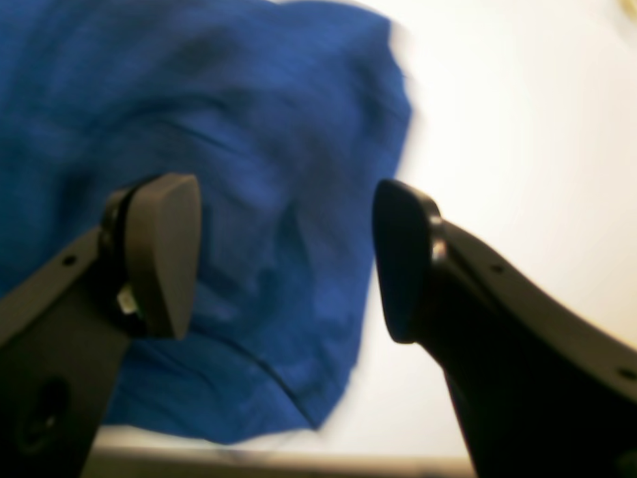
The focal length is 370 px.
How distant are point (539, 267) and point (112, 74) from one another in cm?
29.4

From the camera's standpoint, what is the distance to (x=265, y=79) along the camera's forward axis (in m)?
0.183

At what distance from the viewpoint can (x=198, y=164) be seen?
0.603ft

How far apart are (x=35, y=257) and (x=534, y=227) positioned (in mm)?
303

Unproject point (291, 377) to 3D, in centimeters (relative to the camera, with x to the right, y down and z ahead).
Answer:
(-1.8, 8.9, 24.0)

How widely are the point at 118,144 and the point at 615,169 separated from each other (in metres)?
0.322

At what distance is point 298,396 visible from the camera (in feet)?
0.807

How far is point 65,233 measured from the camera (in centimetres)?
17.1

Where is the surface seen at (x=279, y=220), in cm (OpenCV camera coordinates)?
(-2.2, -1.0, 20.7)

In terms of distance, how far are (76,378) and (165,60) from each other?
5.88 inches

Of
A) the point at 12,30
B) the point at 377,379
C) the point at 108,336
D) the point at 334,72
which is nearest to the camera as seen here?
the point at 108,336

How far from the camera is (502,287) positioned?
0.235ft

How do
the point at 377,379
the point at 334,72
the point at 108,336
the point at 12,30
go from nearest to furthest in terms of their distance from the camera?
the point at 108,336 → the point at 12,30 → the point at 334,72 → the point at 377,379

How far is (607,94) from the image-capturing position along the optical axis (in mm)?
262

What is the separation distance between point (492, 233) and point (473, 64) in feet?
0.350

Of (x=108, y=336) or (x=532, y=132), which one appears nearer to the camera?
(x=108, y=336)

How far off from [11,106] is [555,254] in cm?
33.8

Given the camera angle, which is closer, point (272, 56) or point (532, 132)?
point (272, 56)

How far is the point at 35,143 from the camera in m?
0.157

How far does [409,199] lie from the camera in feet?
0.303

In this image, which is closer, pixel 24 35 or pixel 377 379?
pixel 24 35

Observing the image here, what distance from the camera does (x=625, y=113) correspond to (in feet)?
0.887

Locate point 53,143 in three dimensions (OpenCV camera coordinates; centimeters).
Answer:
(-12.1, -4.4, 15.9)
